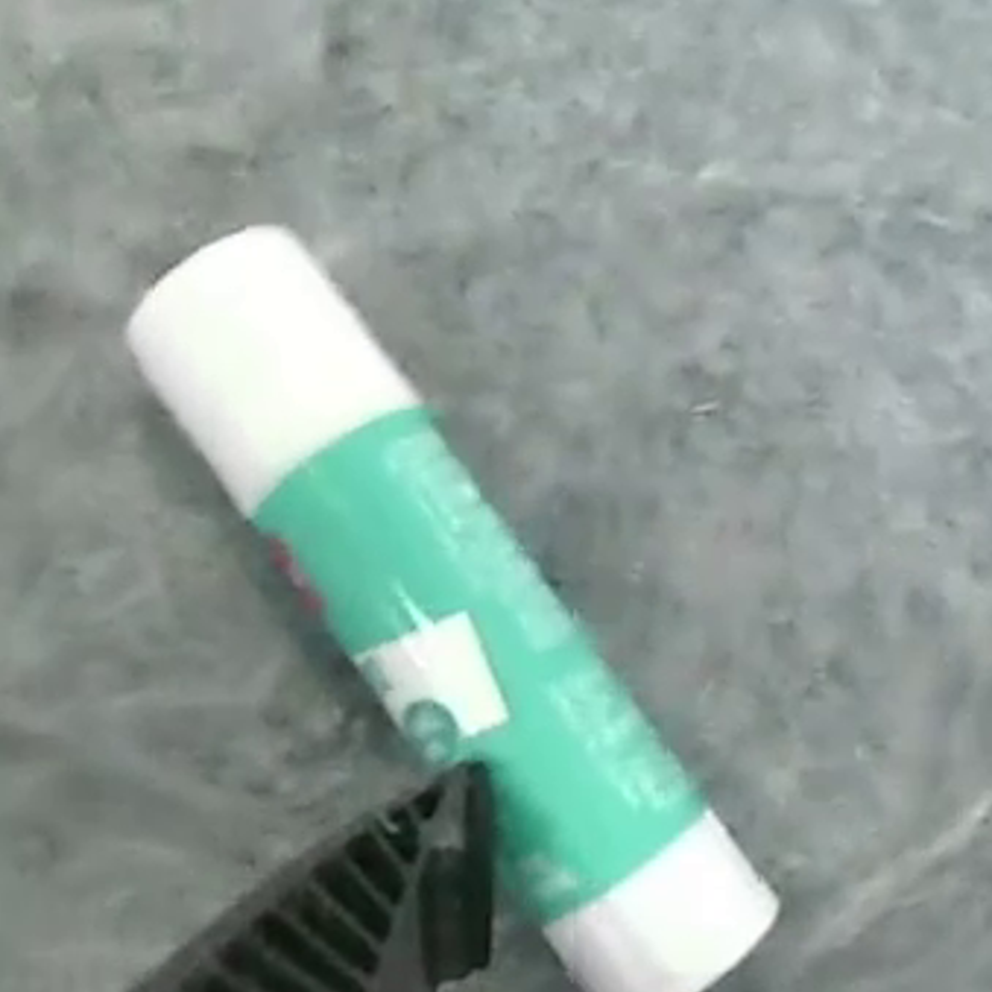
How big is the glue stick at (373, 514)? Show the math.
True size ≈ 8.5 cm
Endpoints: (190, 259), (710, 985)
Size in the image = √((710 − 190)² + (985 − 259)²) = 893 px
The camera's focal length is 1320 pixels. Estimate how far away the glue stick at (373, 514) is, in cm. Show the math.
Distance = focal length × true size ÷ size in the image = 1320 × 8.5 ÷ 893 = 12.6 cm
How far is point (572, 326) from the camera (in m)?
0.151
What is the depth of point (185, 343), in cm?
12.7
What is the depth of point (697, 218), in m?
0.158
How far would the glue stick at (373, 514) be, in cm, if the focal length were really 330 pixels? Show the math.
Distance = focal length × true size ÷ size in the image = 330 × 8.5 ÷ 893 = 3.1 cm
